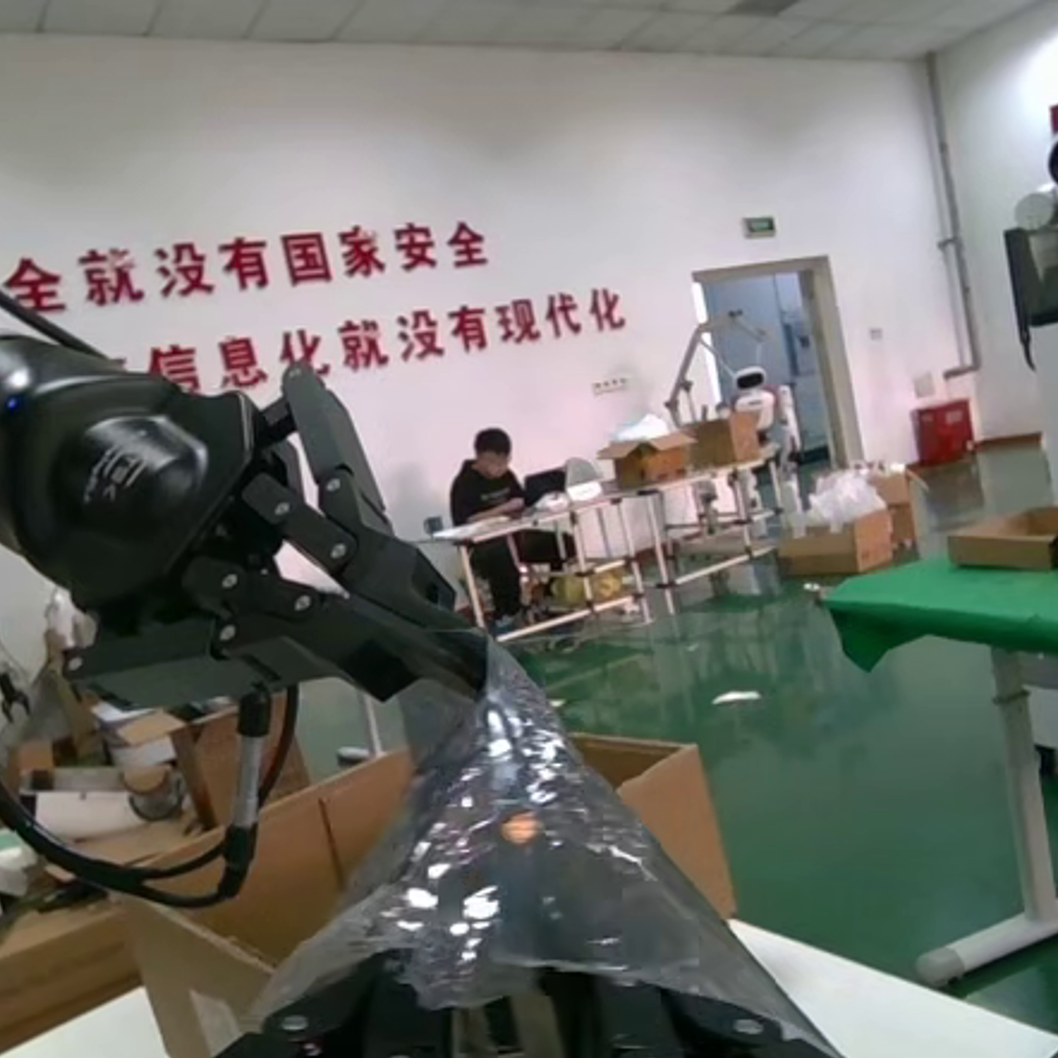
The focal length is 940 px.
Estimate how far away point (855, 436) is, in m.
6.831
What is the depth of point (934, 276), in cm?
709.7
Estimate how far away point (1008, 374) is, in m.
6.869
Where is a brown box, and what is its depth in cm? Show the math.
Position in the image: (652, 460)
Edge pixels: (616, 467), (694, 453)
Apparent size = sqrt((694 - 616)^2 + (467 - 453)^2) = 79 px
Physical size: about 41.1 cm
Distance = focal length * physical size / apparent size = 940 * 41.1 / 79 = 489.0 cm
